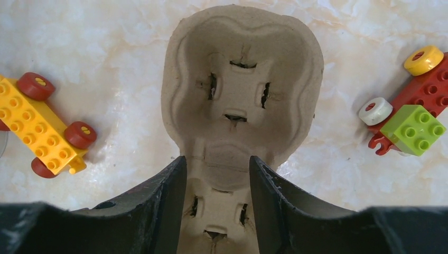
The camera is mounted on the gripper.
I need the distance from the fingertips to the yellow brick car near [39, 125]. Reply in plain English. The yellow brick car near [39, 125] is 18.0 centimetres away.
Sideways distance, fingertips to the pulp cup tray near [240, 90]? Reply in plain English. Roughly 1.8 centimetres right.
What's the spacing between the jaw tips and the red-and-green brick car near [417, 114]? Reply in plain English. 17.4 centimetres, roughly.
